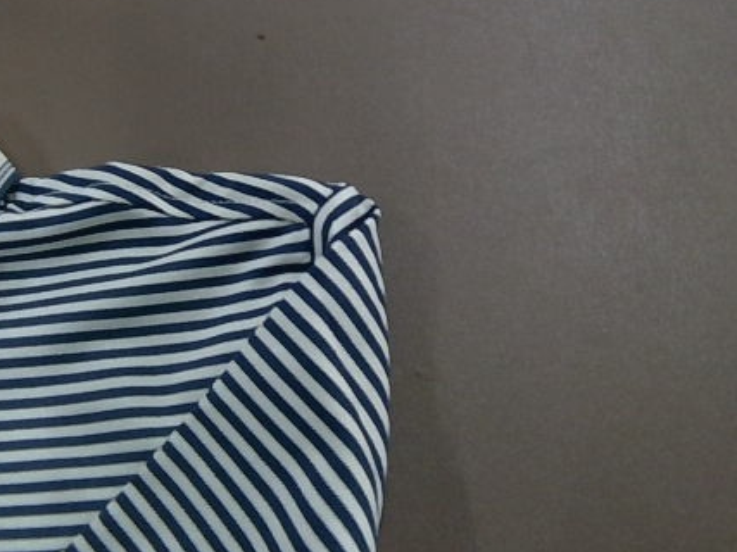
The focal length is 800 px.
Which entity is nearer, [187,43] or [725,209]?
[725,209]

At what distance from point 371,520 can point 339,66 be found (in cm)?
14.2

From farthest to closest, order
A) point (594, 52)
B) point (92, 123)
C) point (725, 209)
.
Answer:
point (92, 123)
point (594, 52)
point (725, 209)

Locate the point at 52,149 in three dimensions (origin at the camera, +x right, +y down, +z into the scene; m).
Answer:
(-0.108, -0.043, 0.265)

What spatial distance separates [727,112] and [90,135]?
198 mm

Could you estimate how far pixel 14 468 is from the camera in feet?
0.74

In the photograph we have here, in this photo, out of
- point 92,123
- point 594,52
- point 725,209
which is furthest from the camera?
point 92,123

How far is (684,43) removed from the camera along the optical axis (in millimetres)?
240

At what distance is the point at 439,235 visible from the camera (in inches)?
9.14

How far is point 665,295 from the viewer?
0.708 ft

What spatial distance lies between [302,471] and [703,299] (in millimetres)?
113

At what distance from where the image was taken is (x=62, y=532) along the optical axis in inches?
8.58

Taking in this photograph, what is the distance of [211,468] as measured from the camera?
0.21 m

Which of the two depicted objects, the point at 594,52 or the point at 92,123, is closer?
the point at 594,52

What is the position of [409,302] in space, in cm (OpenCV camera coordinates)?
(1.2, 0.7, 22.7)

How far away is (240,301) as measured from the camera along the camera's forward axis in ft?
0.76

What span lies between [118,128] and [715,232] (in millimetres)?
186

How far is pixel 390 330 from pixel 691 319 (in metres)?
0.08

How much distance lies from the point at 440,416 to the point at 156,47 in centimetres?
16.0

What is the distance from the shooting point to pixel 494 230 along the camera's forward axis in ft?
0.75

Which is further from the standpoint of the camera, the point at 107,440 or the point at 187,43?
the point at 187,43

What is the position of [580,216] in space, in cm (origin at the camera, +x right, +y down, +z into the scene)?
(5.9, -1.7, 22.7)

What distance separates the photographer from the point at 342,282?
0.22 meters
